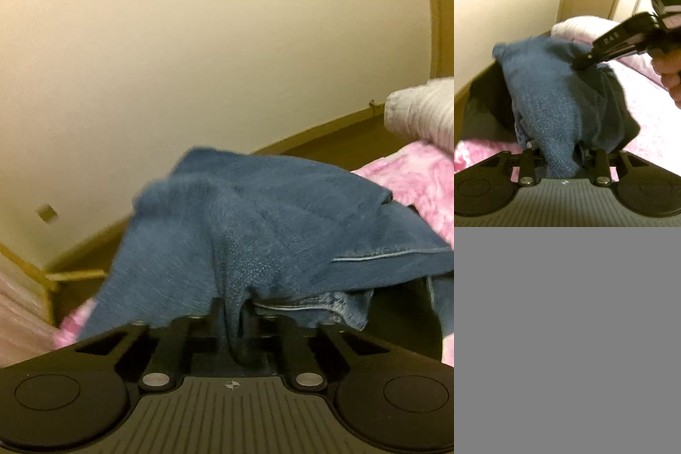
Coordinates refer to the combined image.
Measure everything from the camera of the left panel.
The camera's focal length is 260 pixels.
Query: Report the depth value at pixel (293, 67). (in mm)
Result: Approximately 956mm.
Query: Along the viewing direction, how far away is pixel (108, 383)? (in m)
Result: 0.051m, roughly.
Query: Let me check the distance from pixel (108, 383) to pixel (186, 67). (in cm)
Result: About 102.4cm.
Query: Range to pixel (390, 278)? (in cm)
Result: Somewhere near 17.1cm.
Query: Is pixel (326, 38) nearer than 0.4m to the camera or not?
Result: No.
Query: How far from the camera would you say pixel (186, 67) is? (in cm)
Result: It's roughly 84.2cm from the lens.
